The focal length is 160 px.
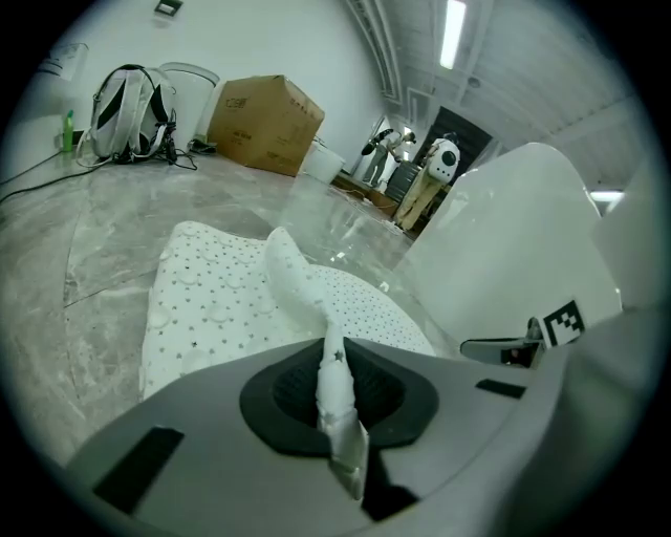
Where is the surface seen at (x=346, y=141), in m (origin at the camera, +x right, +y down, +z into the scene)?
(0.279, -2.645, 2.871)

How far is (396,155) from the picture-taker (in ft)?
9.47

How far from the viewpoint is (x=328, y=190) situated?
160.6 cm

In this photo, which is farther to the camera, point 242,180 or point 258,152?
point 258,152

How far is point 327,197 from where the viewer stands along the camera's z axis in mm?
1153

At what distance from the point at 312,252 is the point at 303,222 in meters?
0.17

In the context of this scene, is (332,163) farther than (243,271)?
Yes

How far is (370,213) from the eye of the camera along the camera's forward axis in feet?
5.30

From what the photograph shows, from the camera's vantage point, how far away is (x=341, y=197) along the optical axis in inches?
62.34

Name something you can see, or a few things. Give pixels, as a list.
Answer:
- mat (333, 383)

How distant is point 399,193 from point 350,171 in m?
1.80

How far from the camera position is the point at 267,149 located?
909 millimetres

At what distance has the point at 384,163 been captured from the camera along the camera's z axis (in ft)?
10.06

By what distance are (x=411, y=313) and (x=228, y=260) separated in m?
0.39

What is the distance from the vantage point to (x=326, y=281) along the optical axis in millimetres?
277

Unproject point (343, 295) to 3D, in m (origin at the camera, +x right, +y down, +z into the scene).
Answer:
(0.015, 0.048, 0.243)

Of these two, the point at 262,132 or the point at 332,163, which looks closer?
the point at 262,132

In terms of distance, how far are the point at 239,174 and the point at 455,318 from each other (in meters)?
1.03
